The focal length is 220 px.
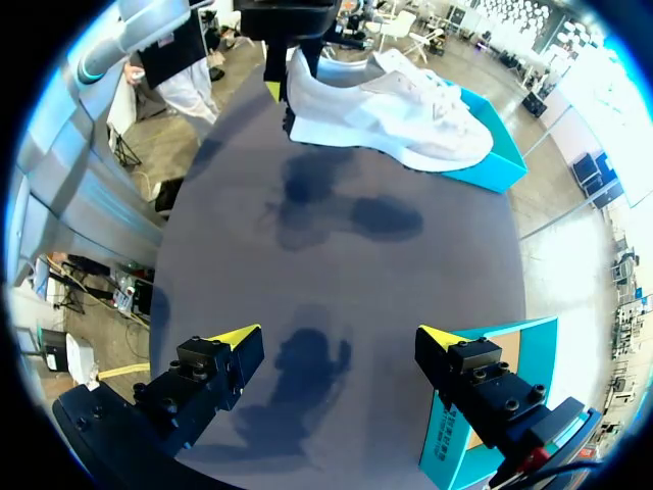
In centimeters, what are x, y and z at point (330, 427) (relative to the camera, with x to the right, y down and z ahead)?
(-2.1, 34.7, 31.8)

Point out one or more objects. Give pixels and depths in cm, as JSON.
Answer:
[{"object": "white shoe", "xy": [388, 107], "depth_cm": 18.6}]

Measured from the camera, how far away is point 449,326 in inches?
15.98

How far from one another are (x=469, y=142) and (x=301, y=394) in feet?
1.622

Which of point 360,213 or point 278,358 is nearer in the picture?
point 278,358

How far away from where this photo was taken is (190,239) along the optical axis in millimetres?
394

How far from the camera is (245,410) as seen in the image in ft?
1.006

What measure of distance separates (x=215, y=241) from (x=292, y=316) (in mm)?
227

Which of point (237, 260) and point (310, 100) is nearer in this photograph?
point (310, 100)

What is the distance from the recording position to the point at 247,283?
1.267 ft

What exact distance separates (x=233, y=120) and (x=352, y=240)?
0.521 m

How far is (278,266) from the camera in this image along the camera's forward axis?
1.323ft

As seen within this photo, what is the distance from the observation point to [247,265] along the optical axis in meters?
0.396

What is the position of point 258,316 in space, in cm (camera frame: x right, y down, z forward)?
(-15.4, 12.4, 37.1)

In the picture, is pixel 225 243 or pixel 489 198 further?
pixel 489 198

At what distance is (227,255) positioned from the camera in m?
0.396

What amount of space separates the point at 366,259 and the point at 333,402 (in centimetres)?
29.5

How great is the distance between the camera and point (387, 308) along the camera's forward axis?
1.324 feet
